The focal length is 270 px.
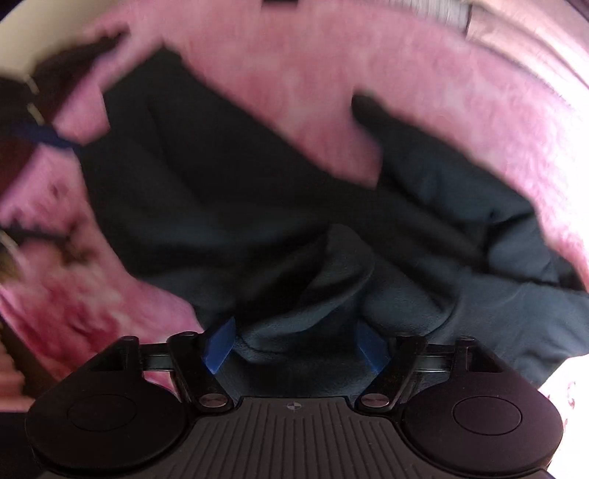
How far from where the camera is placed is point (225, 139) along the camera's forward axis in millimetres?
246

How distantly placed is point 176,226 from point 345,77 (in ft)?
0.95

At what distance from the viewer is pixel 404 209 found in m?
0.25

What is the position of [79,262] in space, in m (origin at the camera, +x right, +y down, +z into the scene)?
(-0.245, 0.003, 0.249)

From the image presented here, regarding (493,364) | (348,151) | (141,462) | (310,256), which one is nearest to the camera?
(141,462)

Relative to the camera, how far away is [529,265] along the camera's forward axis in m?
0.24

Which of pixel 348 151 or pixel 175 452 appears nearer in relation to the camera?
pixel 175 452

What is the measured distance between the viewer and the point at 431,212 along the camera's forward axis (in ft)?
0.84

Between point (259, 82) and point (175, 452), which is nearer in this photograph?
point (175, 452)

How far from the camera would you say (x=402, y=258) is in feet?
0.79

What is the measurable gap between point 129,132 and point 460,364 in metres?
0.34

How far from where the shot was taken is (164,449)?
0.128 ft

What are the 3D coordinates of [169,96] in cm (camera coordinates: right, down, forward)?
(-14.9, -19.8, 26.9)

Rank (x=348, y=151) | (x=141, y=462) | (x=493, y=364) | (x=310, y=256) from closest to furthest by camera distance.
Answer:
(x=141, y=462)
(x=493, y=364)
(x=310, y=256)
(x=348, y=151)

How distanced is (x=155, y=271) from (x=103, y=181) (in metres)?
0.12

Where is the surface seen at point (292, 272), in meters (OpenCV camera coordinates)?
(0.000, 0.009, 0.197)

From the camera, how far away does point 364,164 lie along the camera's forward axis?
0.28 m

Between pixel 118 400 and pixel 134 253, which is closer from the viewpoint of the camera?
pixel 118 400

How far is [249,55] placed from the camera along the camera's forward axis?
1.019 feet

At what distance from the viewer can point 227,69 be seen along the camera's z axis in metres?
0.30

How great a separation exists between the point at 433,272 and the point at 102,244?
1.136ft

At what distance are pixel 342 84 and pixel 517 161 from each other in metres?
0.28

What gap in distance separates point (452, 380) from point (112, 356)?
0.331ft
